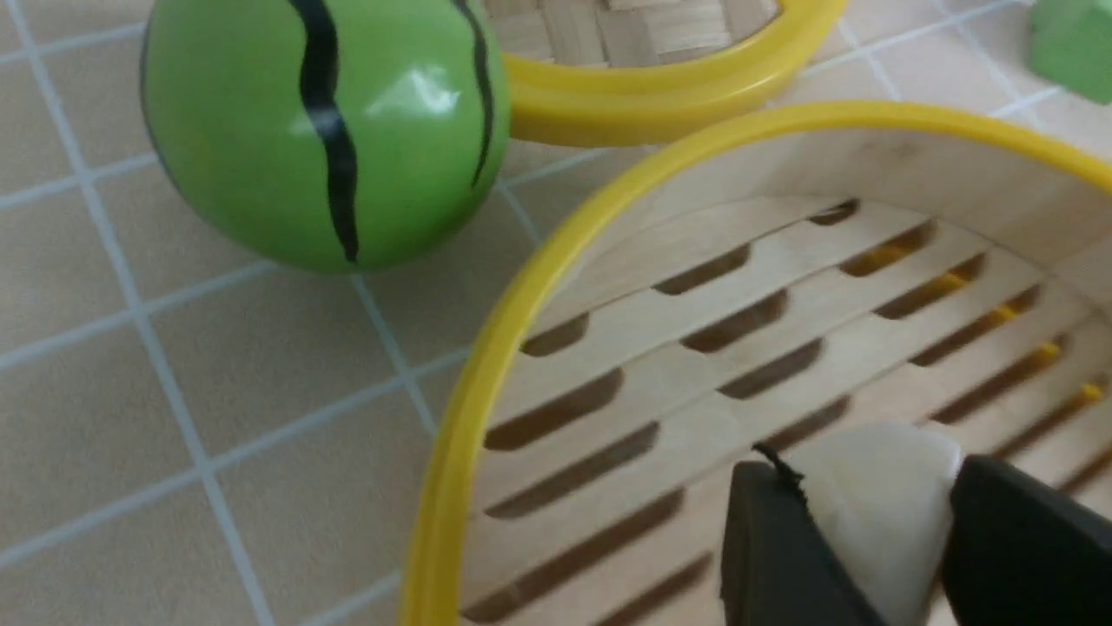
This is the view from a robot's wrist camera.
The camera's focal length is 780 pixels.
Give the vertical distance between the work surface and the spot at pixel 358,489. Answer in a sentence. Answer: Its height is 0 millimeters.
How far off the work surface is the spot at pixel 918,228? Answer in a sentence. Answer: Its height is 32 millimeters.
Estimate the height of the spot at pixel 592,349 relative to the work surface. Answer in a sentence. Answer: Its height is 27 millimeters.
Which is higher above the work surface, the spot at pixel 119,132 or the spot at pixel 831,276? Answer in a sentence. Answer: It's the spot at pixel 831,276.
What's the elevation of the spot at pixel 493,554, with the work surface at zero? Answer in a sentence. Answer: Its height is 30 millimeters.
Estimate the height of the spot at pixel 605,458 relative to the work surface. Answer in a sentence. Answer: It's 25 millimeters up.
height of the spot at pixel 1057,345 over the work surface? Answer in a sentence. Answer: It's 31 millimeters up.
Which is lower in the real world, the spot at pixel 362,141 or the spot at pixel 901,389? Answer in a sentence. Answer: It's the spot at pixel 901,389.
